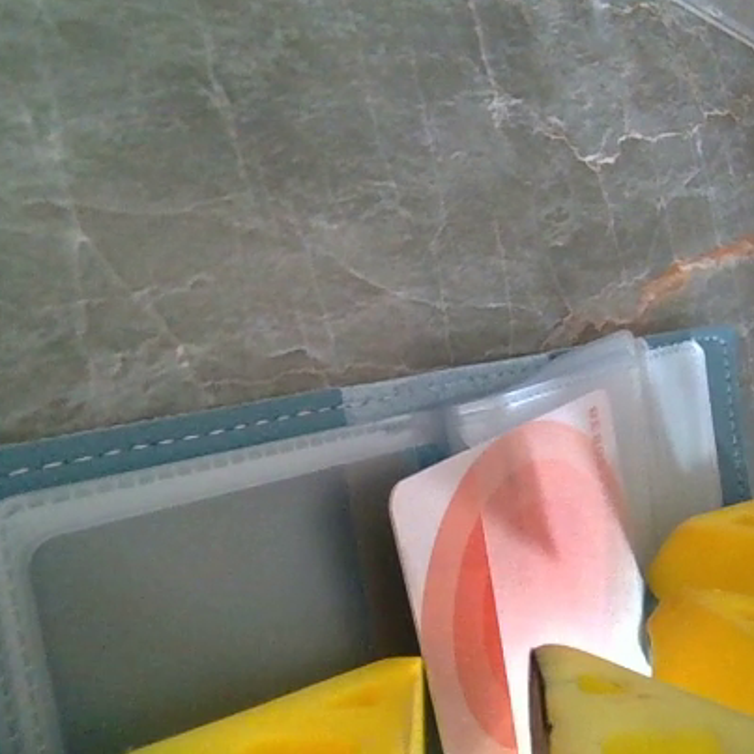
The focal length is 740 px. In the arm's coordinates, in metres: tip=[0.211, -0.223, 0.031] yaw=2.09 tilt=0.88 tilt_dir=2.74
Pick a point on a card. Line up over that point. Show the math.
Card: pixel (515, 552)
Going straight down, the gripper lands at: (380, 652)
Gap right in the image ~ 0.023 m
Gap up in the image ~ 0.012 m
Image right, in the arm's axes = (cos(yaw), sin(yaw)) = (cos(2.09), sin(2.09)) = (-0.496, 0.868)
Image up, in the arm's axes = (-sin(yaw), cos(yaw)) = (-0.868, -0.496)
Move = gap right * image right + gap up * image up = 0.023 * (-0.496, 0.868) + 0.012 * (-0.868, -0.496) = (-0.022, 0.014) m
Goal = tip + move = (0.211, -0.223) + (-0.022, 0.014) = (0.189, -0.209) m
Length of the move = sqrt((-0.022)**2 + 0.014**2) = 0.026 m
Lined up to begin with (within 0.02 m)? 0.026 >= 0.02, so no
